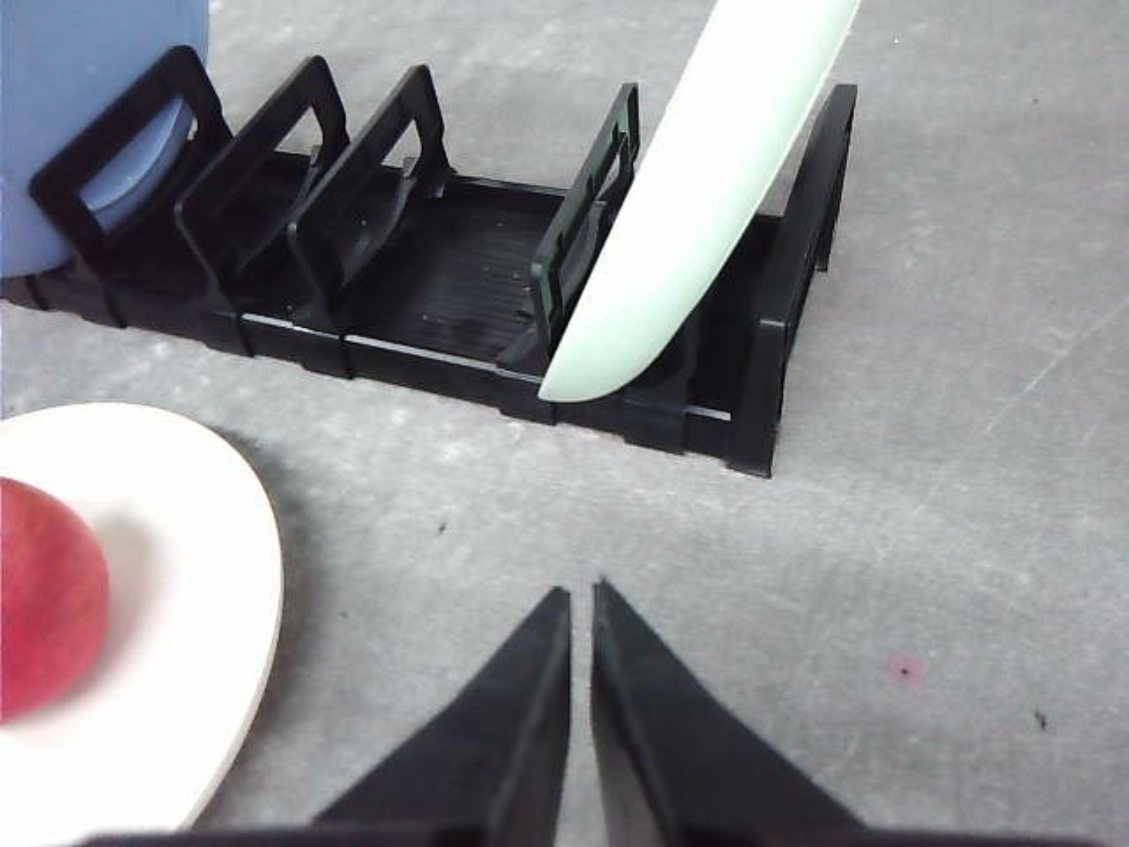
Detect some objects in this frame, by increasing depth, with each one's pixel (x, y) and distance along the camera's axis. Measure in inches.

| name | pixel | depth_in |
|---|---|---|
| white plate | [755, 71] | 6.2 |
| red apple | [53, 570] | 9.4 |
| black dish rack | [288, 235] | 11.0 |
| white plate | [186, 530] | 11.9 |

